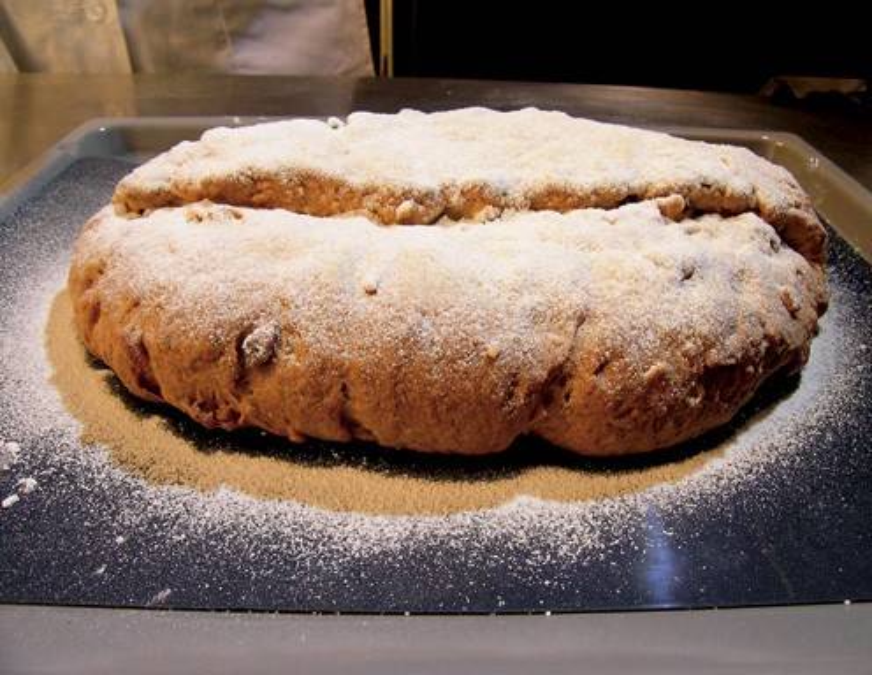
1. Pixel [853, 308]: how much farther than pixel [188, 468]?
around 10 centimeters
2. Pixel [79, 180]: how much farther than the baked loaf at pixel [443, 308]?
around 19 centimeters
3. How far does pixel [526, 377] lie from the point of view of this shot?
around 44 centimeters
